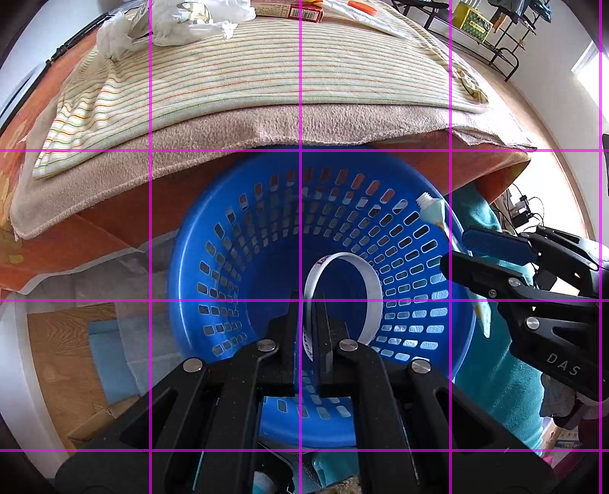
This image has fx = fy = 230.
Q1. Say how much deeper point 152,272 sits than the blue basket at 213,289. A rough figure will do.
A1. Approximately 15 cm.

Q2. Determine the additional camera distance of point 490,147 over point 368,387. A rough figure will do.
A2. Approximately 13 cm.

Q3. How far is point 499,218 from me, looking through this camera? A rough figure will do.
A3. Approximately 53 cm.

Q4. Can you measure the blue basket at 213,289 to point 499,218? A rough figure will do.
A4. Approximately 75 cm.

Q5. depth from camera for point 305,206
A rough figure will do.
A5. Approximately 29 cm.

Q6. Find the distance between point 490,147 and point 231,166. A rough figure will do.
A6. Approximately 27 cm.

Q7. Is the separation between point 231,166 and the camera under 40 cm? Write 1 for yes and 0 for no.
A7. 1

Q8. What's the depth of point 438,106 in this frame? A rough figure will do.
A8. Approximately 16 cm.

